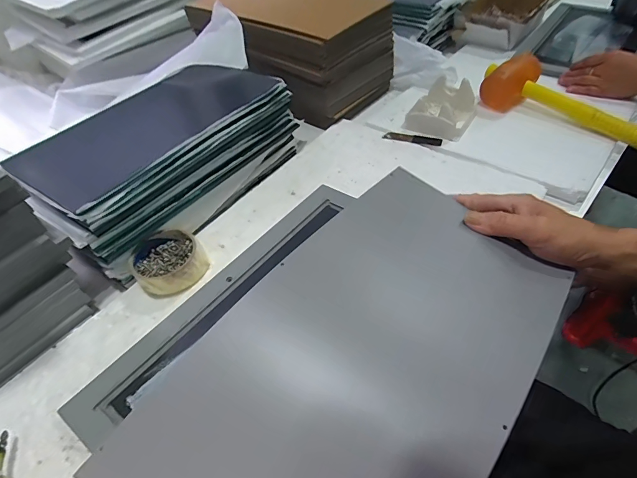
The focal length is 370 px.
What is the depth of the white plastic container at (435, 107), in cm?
68.2
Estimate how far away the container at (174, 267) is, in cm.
48.3
